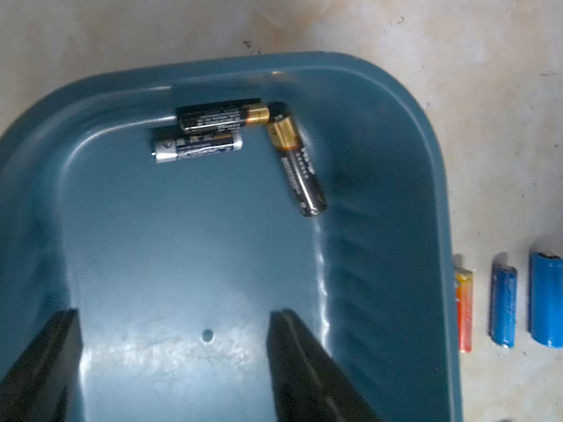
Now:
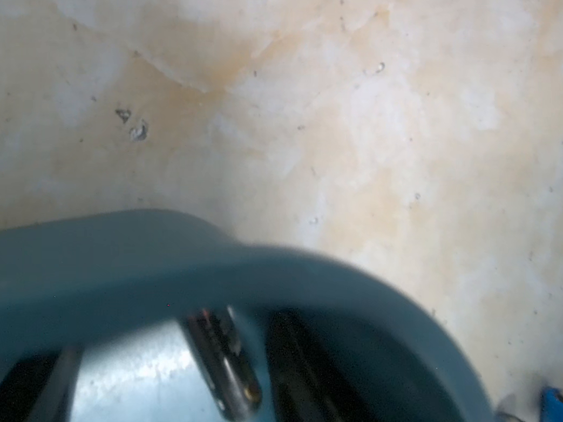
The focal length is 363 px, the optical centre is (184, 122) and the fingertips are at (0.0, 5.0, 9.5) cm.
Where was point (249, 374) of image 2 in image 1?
[322, 192]
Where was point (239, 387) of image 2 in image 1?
[314, 193]
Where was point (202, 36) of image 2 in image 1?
[290, 1]
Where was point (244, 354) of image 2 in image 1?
[320, 179]
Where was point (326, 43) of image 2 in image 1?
[365, 4]
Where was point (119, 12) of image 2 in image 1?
out of view
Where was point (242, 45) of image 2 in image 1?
[313, 5]
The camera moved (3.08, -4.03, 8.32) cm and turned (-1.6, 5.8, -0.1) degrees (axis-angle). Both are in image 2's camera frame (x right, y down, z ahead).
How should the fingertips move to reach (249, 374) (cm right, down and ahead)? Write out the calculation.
In image 1: (322, 192)
Lens distortion: small
Corrected for the turn = (322, 192) rotated by (1.6, -5.8, 0.1) degrees = (281, 180)
Disparity in y = 180 - 374 = -194 px
Pixels from centre = 180 - 122 = 58 px
Depth = (focal length · move down - pixels from centre · move ahead) / disparity = (363 · (-4.03) - 58 · 8.32) / (-194) = (-1462.89 - 482.56) / (-194) = -1945.45 / (-194) = 10.0 cm
Right of the camera ≈ 1.8 cm
Down from the camera ≈ 6.5 cm
From the fingertips = (right, down, depth) - fingertips = (1.8, 6.5, 10.0) - (0.0, 5.0, 9.5) = (1.8, 1.5, 0.5) cm
Would the fingertips close on that exact spot? maybe
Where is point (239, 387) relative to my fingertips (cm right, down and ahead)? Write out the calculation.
In image 1: (314, 193)
Lens distortion: small
Corrected for the turn = (314, 193) rotated by (1.6, -5.8, 0.1) degrees = (273, 181)
Disparity in y = 181 - 387 = -206 px
Pixels from centre = 181 - 122 = 59 px
Depth = (focal length · move down - pixels from centre · move ahead) / disparity = (363 · (-4.03) - 59 · 8.32) / (-206) = (-1462.89 - 490.88) / (-206) = -1953.77 / (-206) = 9.5 cm
Right of the camera ≈ 1.4 cm
Down from the camera ≈ 6.5 cm
From the fingertips = (right, down, depth) - fingertips = (1.4, 6.5, 9.5) - (0.0, 5.0, 9.5) = (1.4, 1.5, 0.0) cm
Would the fingertips close on that exact spot? maybe
